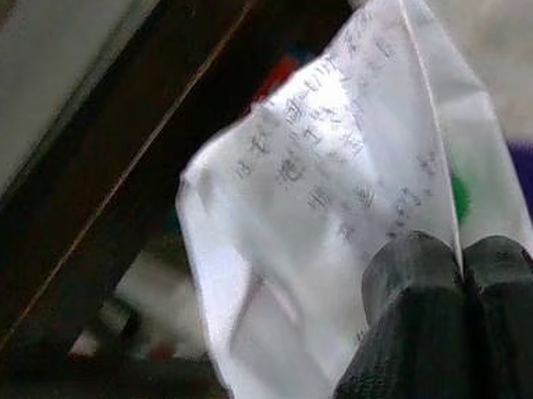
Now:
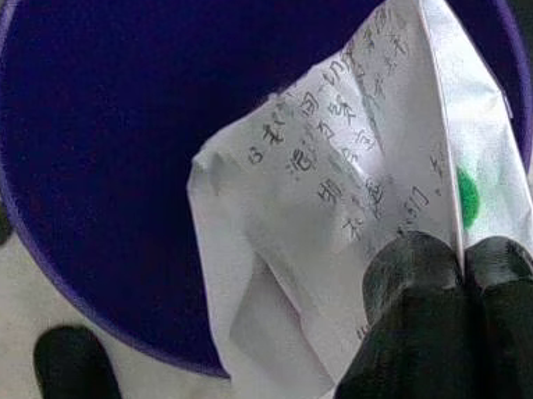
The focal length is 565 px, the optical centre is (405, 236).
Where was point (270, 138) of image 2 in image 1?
moved
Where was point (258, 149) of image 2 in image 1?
moved
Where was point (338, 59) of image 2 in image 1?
moved
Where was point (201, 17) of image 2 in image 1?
hidden
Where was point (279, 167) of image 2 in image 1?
moved
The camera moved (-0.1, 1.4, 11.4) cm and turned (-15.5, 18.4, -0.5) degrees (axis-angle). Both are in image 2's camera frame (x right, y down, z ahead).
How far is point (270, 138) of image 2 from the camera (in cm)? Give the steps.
Same point in image 1: it moved, so can't triangulate
Depth ~ 15.7 cm
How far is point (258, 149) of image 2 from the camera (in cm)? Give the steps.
Same point in image 1: it moved, so can't triangulate
Depth ~ 16.1 cm
